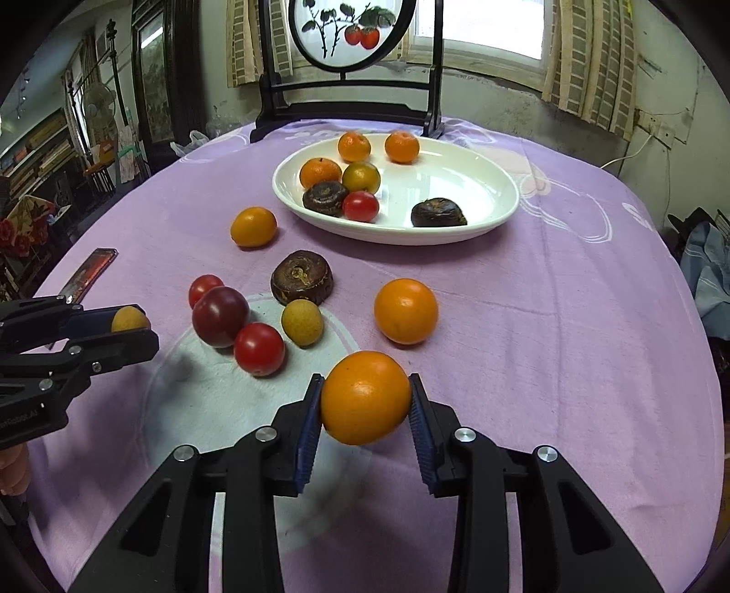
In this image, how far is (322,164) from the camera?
0.255m

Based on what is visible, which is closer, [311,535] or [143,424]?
[311,535]

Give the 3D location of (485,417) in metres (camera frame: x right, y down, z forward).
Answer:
(0.066, 0.059, 0.139)

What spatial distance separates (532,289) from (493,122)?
0.973 m

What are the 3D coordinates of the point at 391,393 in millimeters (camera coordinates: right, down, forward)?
(9, 30, 100)

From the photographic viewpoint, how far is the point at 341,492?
11.7cm

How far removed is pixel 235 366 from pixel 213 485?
0.108 metres

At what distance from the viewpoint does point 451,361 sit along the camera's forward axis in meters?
0.163

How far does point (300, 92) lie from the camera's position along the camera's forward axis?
3.155ft

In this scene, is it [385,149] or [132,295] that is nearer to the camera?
[132,295]

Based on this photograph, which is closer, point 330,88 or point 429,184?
point 429,184

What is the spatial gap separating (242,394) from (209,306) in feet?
0.182

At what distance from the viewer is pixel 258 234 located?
0.724 ft

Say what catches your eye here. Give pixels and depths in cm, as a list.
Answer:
- orange citrus fruit (365,397): 9.8 cm
- purple cloth (570,319): 17.7 cm

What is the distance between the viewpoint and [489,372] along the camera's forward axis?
15.7 cm

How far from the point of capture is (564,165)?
359mm

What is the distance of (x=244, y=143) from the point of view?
18.15 inches

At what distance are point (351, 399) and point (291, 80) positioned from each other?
1.388 m
